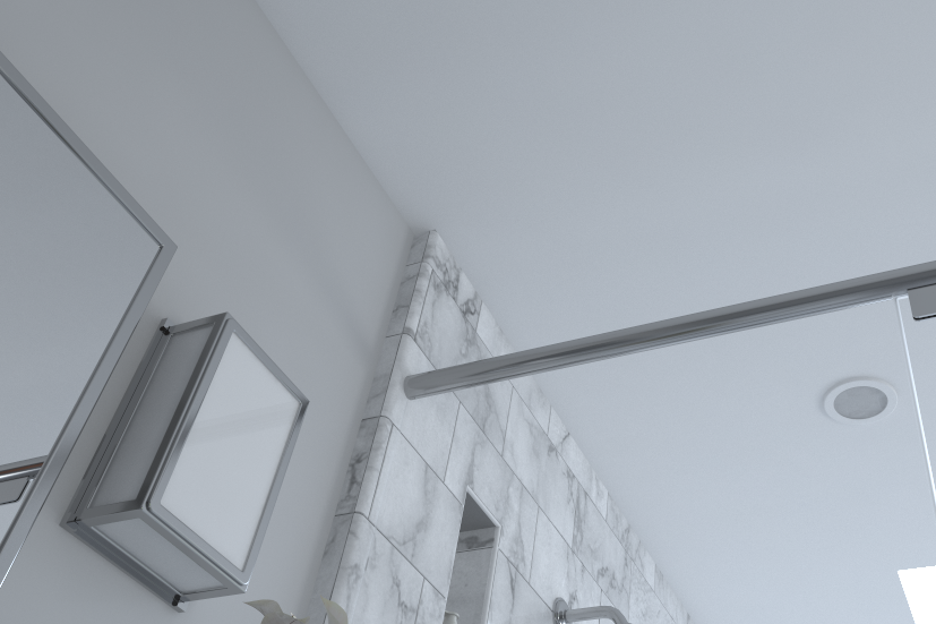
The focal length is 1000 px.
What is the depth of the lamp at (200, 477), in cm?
107.0
